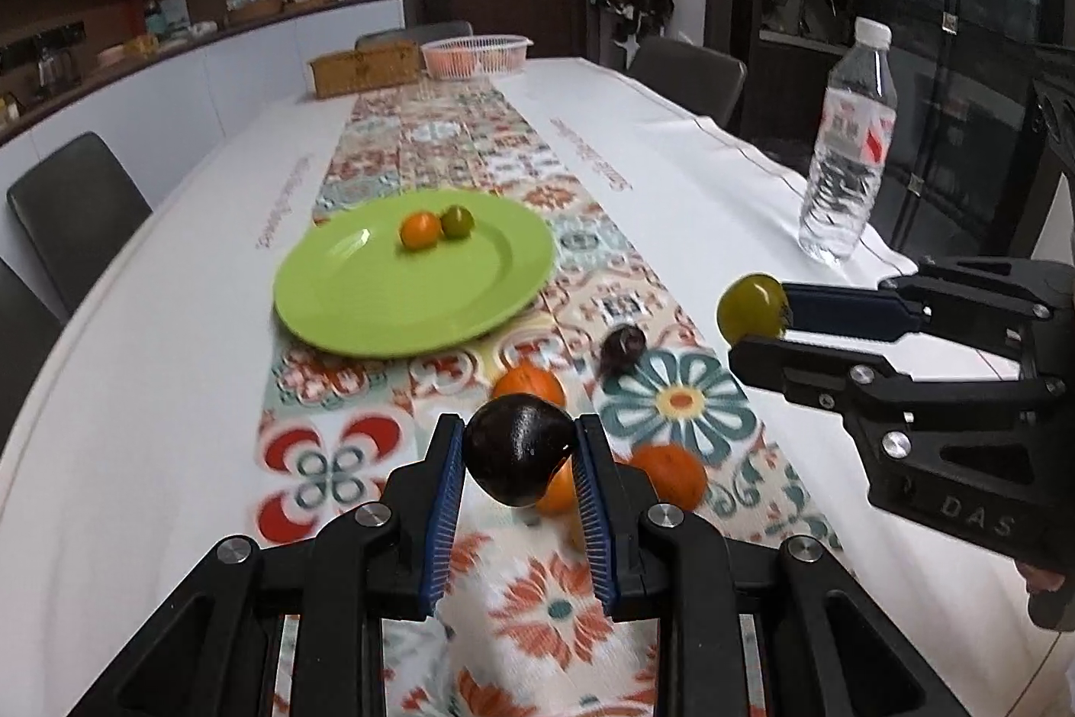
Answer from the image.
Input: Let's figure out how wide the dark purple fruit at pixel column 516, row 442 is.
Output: ~0.025 m.
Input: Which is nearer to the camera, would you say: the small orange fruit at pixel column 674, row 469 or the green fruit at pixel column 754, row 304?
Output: The green fruit.
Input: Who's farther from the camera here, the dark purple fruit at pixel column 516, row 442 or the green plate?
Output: The green plate.
